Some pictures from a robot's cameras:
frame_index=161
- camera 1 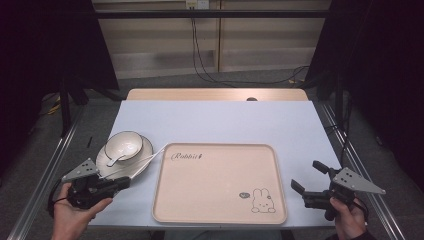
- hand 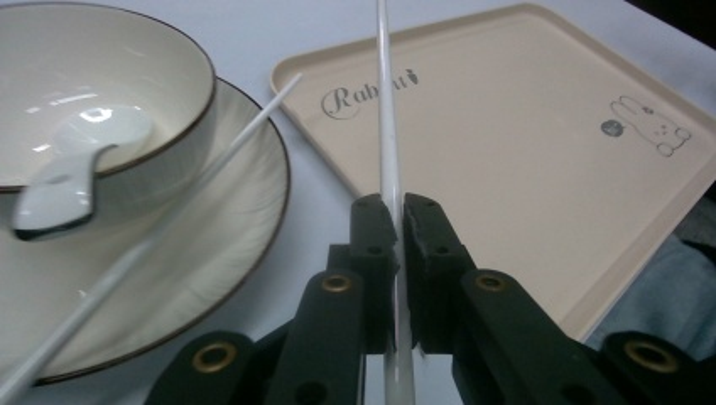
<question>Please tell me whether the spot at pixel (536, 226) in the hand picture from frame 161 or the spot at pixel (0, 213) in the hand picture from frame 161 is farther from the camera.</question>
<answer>the spot at pixel (536, 226) in the hand picture from frame 161</answer>
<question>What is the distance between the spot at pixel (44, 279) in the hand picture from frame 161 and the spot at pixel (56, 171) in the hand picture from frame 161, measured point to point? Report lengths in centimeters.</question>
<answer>~8.5 cm</answer>
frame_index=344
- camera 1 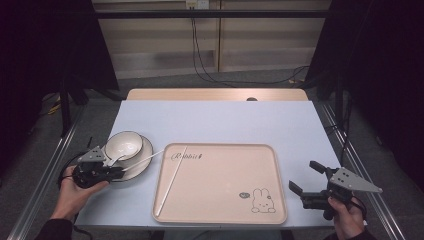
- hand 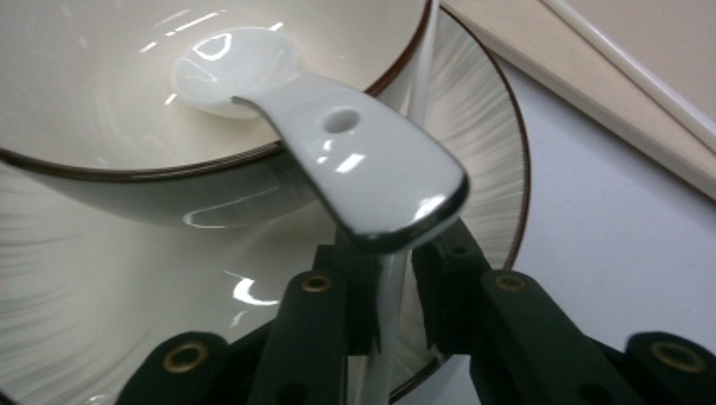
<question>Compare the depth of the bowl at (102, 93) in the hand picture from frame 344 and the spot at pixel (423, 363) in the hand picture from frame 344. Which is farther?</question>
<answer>the bowl at (102, 93) in the hand picture from frame 344</answer>
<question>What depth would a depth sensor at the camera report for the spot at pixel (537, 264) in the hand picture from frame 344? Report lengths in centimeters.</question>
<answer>~13.5 cm</answer>
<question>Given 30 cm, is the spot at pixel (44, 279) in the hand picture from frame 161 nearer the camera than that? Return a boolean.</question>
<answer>true</answer>
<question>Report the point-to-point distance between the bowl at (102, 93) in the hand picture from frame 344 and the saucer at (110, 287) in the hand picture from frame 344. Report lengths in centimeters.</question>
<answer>~6.3 cm</answer>
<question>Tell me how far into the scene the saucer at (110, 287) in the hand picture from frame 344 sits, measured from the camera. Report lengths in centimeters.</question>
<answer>~12.0 cm</answer>
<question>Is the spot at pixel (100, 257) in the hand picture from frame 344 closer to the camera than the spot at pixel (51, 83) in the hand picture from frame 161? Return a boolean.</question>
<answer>true</answer>
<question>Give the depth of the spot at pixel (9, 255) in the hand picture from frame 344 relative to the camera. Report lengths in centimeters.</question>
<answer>~11.4 cm</answer>
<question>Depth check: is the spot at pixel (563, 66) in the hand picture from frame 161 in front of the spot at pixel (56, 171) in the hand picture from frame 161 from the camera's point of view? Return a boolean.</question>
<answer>false</answer>
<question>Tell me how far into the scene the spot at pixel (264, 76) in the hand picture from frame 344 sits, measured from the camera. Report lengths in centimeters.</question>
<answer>~12.9 cm</answer>
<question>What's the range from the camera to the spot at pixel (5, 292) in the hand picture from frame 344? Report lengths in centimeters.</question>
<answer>~10.7 cm</answer>
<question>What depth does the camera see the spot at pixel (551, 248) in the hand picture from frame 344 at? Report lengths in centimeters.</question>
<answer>~13.7 cm</answer>
